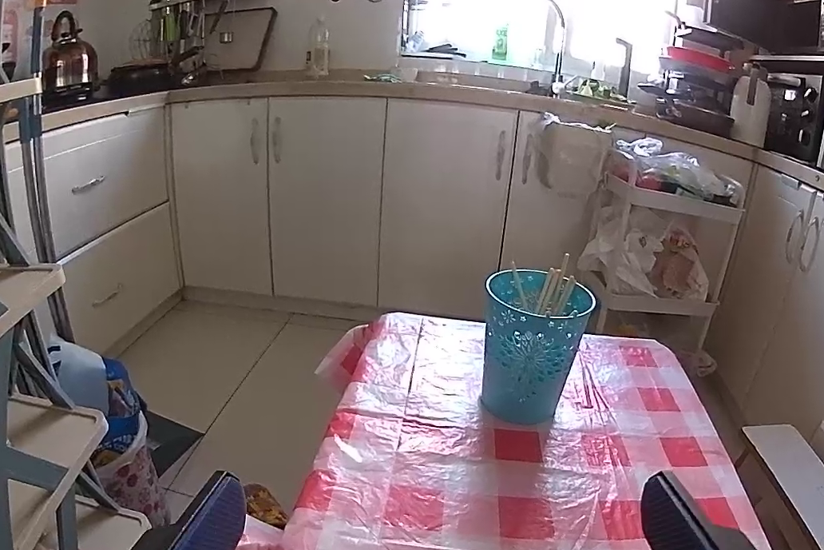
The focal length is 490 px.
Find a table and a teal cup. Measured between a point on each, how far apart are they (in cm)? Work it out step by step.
Table: pixel (492, 520), depth: about 46.3 cm
Teal cup: pixel (534, 350), depth: about 54.4 cm
Gap across the image: about 17.5 cm
Depth gap = 54.4 - 46.3 = 8.1 cm
Distance = sqrt(gap across the image^2 + depth gap^2) = sqrt(17.5^2 + 8.1^2) = 19.3 cm
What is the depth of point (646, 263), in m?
1.20
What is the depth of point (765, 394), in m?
1.12
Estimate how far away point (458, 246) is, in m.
1.49
